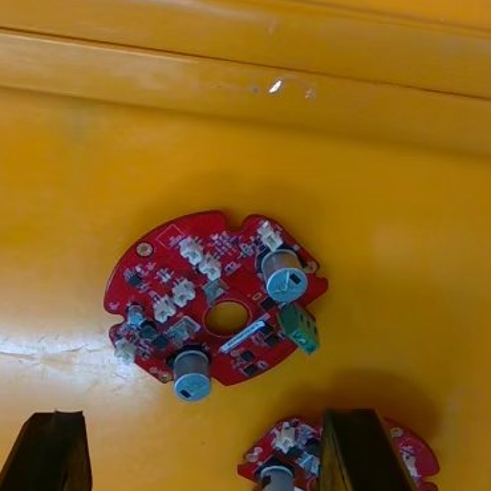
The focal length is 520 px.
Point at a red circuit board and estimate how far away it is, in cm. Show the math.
Pixel: (157, 266)
Endpoints: (106, 293), (311, 301)
Span in pixels = √((311 − 106)² + (301 − 293)²) = 205 px
Physical span ≈ 8.7 cm
Distance from the camera = focal length × physical span / span in pixels = 520 × 8.7 / 205 = 22.1 cm
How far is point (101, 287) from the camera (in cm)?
23.0
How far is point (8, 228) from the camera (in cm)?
22.3
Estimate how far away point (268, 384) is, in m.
0.246
